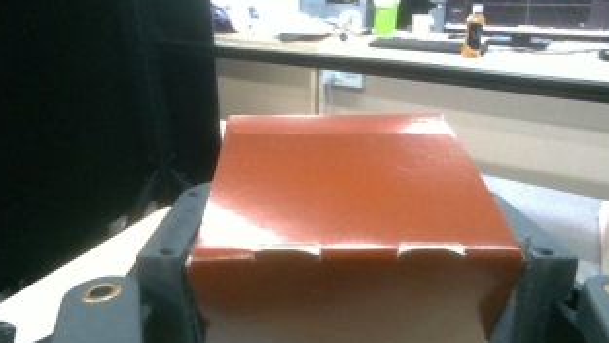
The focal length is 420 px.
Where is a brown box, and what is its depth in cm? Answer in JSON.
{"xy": [357, 256], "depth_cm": 6.9}
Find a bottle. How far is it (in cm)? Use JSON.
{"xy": [471, 45], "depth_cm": 138.1}
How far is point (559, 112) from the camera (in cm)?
130.9
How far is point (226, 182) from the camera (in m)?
0.08
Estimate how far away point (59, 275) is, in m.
0.58
